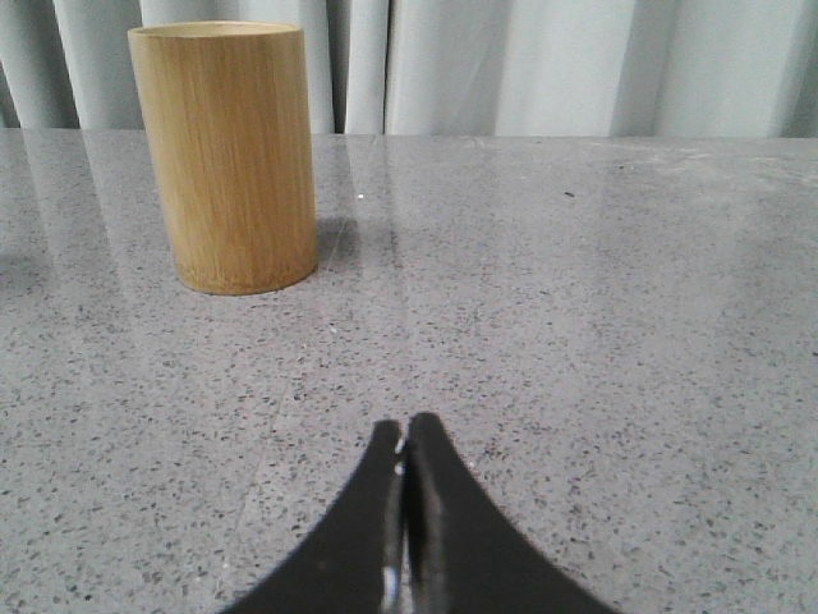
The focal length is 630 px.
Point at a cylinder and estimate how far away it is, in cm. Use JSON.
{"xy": [226, 156], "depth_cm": 29.9}
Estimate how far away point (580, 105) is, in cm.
65.2
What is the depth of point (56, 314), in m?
0.32
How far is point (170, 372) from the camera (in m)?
0.27
